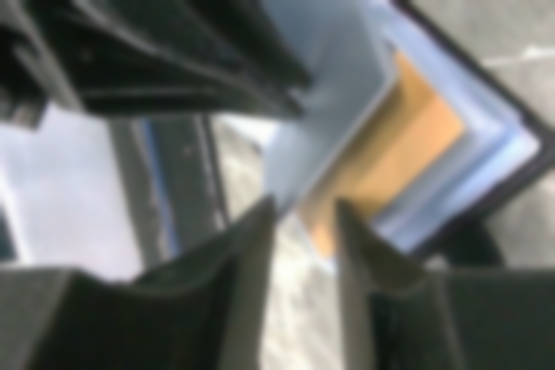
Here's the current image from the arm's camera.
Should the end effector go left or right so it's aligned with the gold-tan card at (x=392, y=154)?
Right.
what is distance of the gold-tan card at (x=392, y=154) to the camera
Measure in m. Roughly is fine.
Approx. 0.14m.
